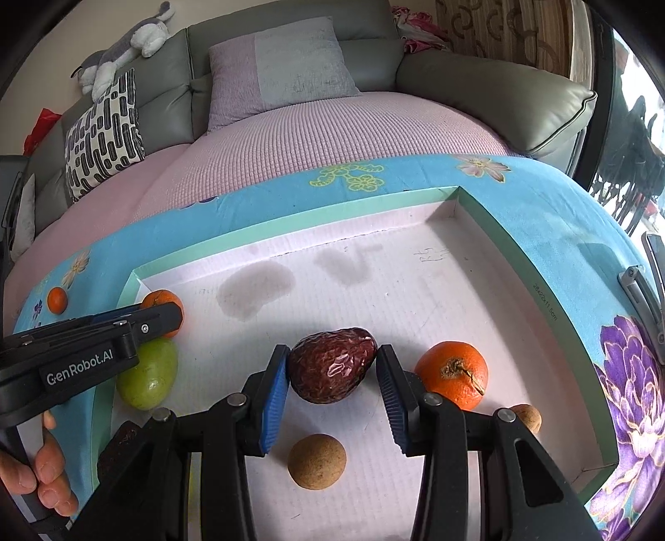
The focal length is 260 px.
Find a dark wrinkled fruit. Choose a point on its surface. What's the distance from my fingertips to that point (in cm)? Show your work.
Where the fingertips would meet: at (333, 356), depth ≈ 12.9 cm
Dark wrinkled fruit: at (326, 365), depth ≈ 9.8 cm
Ahead = object depth − fingertip depth = 9.8 − 12.9 = -3.1 cm
Right of the fingertips ≈ -0.3 cm
Down from the fingertips ≈ -0.5 cm
Total distance = √(ahead² + right² + down²) = √((-3.1)² + (-0.3)² + (-0.5)²) = 3.2 cm
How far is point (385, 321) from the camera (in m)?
0.14
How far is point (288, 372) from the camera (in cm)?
10.7
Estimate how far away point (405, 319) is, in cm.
14.0
